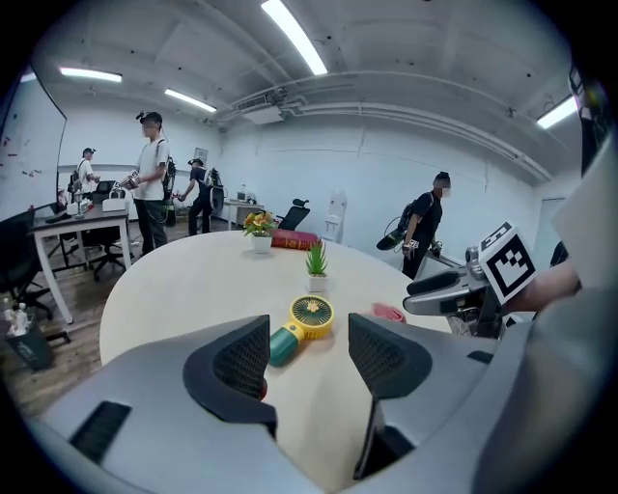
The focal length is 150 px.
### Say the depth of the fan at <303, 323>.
8.4 inches

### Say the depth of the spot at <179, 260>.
14.5 inches

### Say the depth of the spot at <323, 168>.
109.5 inches

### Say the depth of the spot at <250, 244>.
24.3 inches

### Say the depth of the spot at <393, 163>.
88.3 inches

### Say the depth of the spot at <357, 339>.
3.2 inches

